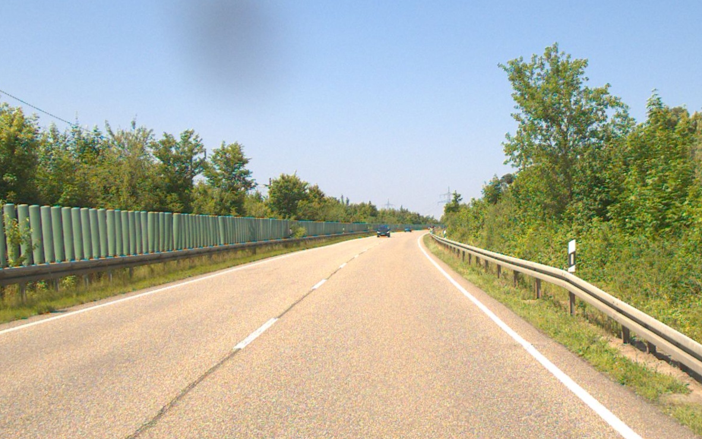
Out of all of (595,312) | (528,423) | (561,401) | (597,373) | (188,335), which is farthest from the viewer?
(595,312)

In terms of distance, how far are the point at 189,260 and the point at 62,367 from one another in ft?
82.3

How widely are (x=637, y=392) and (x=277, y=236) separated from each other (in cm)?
5198

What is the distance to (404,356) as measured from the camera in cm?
1163

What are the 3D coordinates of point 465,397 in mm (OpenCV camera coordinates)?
(1062, 1562, 8814)

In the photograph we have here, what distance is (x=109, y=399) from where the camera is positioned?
868 cm

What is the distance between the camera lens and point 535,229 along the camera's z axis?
40320mm

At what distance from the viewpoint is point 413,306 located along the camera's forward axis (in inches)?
739

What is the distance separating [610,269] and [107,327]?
1409cm

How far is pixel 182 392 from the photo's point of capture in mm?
9012

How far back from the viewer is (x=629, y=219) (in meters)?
25.9

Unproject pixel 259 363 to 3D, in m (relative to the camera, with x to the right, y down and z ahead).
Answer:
(-1.04, 1.56, 10.96)

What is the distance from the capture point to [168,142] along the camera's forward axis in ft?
160

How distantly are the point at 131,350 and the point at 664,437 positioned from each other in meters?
7.19

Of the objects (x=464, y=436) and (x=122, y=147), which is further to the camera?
(x=122, y=147)

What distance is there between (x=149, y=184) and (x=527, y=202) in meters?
16.8

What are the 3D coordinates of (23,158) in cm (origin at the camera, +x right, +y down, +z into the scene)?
(-875, -155, 2619)

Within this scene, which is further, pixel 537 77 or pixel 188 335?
pixel 537 77

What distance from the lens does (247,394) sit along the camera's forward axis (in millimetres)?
8901

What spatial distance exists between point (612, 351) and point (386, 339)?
122 inches

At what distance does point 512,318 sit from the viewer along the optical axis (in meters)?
16.5

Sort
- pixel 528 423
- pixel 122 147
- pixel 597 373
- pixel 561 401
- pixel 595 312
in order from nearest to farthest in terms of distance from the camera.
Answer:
pixel 528 423 → pixel 561 401 → pixel 597 373 → pixel 595 312 → pixel 122 147

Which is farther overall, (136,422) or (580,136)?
(580,136)
